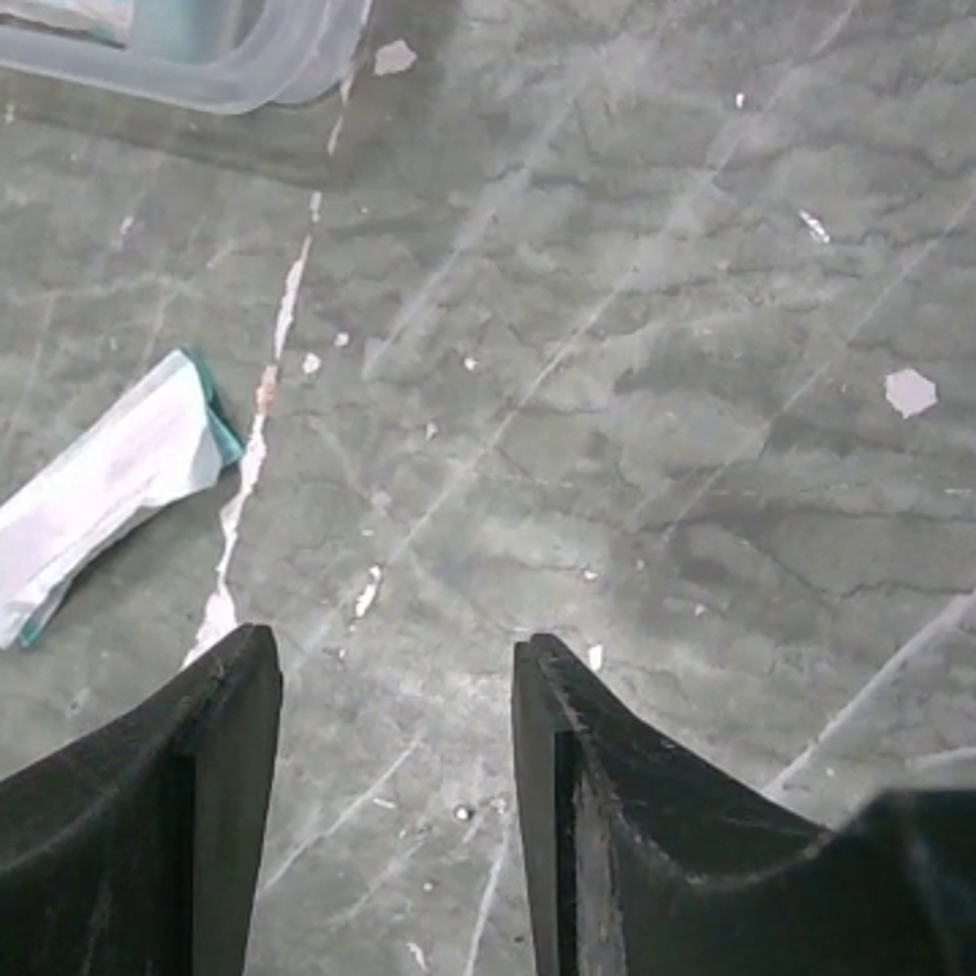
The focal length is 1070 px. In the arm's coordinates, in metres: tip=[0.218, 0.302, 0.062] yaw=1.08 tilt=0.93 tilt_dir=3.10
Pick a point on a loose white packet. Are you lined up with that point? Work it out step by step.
Loose white packet: pixel (96, 498)
Going straight down, the gripper lands at: (562, 598)
Error right in the image: about -0.107 m
Error up in the image: about 0.014 m
Image right, in the arm's axes = (cos(yaw), sin(yaw)) = (cos(1.08), sin(1.08)) = (0.471, 0.882)
Image up, in the arm's axes = (-sin(yaw), cos(yaw)) = (-0.882, 0.471)
Move = error right * image right + error up * image up = -0.107 * (0.471, 0.882) + 0.014 * (-0.882, 0.471) = (-0.063, -0.088) m
New position = tip + move = (0.218, 0.302) + (-0.063, -0.088) = (0.155, 0.214) m
Length of the move = sqrt((-0.063)^2 + (-0.088)^2) = 0.108 m
Lined up (within 0.02 m)? 0.108 >= 0.02, so no
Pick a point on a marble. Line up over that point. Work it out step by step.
Marble: pixel (906, 390)
Going straight down, the gripper lands at: (562, 598)
Error right in the image: about 0.056 m
Error up in the image: about 0.037 m
Image right, in the arm's axes = (cos(yaw), sin(yaw)) = (cos(1.08), sin(1.08)) = (0.471, 0.882)
Image up, in the arm's axes = (-sin(yaw), cos(yaw)) = (-0.882, 0.471)
Move = error right * image right + error up * image up = 0.056 * (0.471, 0.882) + 0.037 * (-0.882, 0.471) = (-0.006, 0.067) m
New position = tip + move = (0.218, 0.302) + (-0.006, 0.067) = (0.212, 0.369) m
Length of the move = sqrt((-0.006)^2 + 0.067^2) = 0.067 m
Lined up before the move (within 0.02 m)? 0.067 >= 0.02, so no
